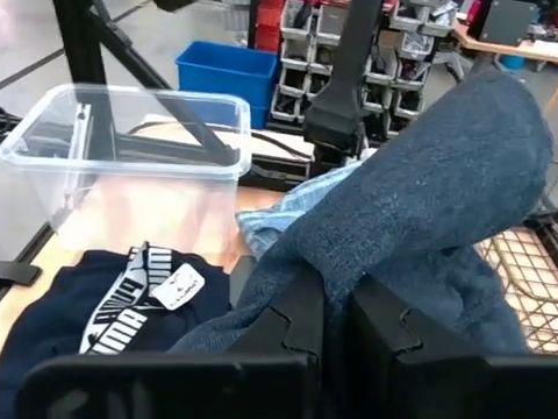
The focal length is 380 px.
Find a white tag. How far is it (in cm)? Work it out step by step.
Pixel: (183, 285)
Edges: (163, 303), (196, 270)
Size in pixels = sqrt((196 - 163)^2 + (303 - 270)^2) = 47 px
Physical size ≈ 4.9 cm
Depth = focal length * physical size / size in pixels = 380 * 4.9 / 47 = 39.6 cm
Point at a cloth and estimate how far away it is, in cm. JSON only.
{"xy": [50, 327], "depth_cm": 37.2}
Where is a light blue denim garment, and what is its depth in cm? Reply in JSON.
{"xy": [262, 222], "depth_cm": 47.7}
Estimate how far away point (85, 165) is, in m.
0.37
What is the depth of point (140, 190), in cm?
41.0
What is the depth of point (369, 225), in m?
0.09
